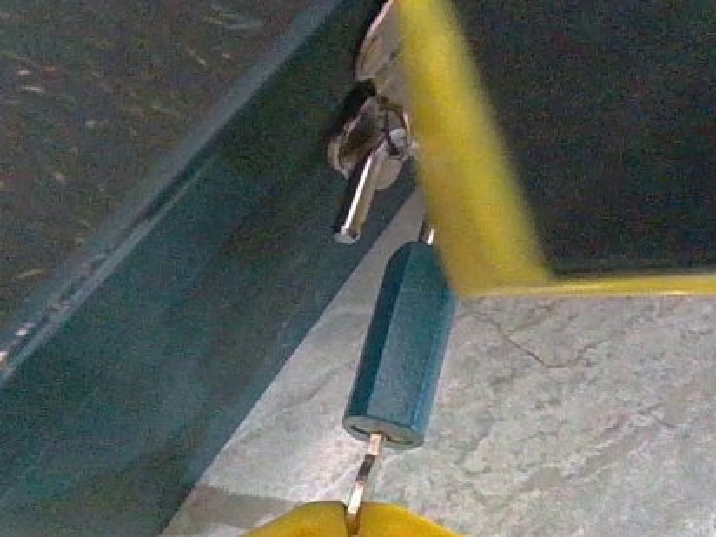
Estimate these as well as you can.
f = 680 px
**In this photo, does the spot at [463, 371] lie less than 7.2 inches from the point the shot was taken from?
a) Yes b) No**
a

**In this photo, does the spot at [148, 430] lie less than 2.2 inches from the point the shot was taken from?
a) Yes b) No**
b

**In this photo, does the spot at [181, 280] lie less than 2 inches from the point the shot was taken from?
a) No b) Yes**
a

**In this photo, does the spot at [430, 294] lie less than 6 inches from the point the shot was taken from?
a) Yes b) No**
a

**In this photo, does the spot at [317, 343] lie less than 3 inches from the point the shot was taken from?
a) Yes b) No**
b

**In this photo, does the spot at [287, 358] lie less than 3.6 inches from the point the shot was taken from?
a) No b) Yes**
a

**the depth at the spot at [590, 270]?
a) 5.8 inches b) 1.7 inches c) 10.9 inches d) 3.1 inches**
b

